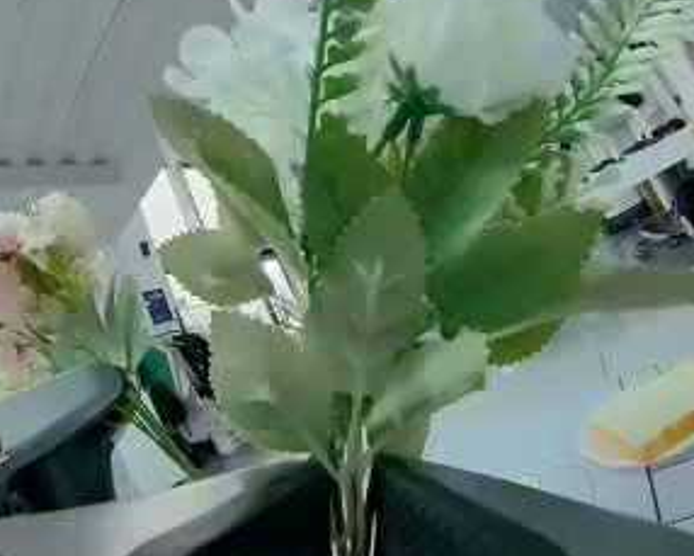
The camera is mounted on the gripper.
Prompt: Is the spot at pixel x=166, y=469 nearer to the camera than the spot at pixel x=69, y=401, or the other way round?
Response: the spot at pixel x=69, y=401

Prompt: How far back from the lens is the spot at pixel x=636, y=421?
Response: approx. 0.30 m

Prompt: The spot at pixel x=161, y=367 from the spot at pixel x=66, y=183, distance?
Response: approx. 2.16 m

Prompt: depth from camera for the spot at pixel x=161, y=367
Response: approx. 3.64 m

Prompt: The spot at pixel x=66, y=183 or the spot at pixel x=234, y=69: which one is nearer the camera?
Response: the spot at pixel x=234, y=69

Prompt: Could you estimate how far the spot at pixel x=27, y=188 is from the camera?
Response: approx. 2.03 m

